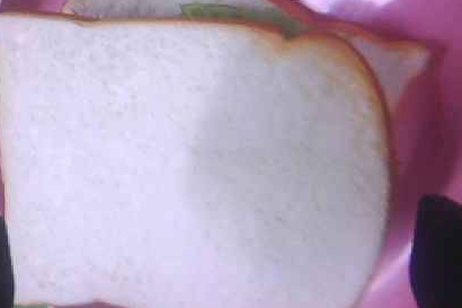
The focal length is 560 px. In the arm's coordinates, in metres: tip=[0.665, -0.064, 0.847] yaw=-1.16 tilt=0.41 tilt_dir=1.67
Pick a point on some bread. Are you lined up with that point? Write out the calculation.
Bread: at (196, 177)
Going straight down, the gripper lands at: (264, 167)
Gap right in the image ≈ -0.021 m
Gap up in the image ≈ -0.006 m
Image right, in the arm's axes = (cos(yaw), sin(yaw)) = (cos(-1.16), sin(-1.16)) = (0.399, -0.917)
Image up, in the arm's axes = (-sin(yaw), cos(yaw)) = (0.917, 0.399)
Move = gap right * image right + gap up * image up = -0.021 * (0.399, -0.917) + (-0.006) * (0.917, 0.399) = (-0.014, 0.017) m
Target = tip + move = (0.665, -0.064) + (-0.014, 0.017) = (0.651, -0.047) m
Distance to move = sqrt((-0.014)^2 + 0.017^2) = 0.022 m
Lined up (within 0.02 m)? 0.022 >= 0.02, so no
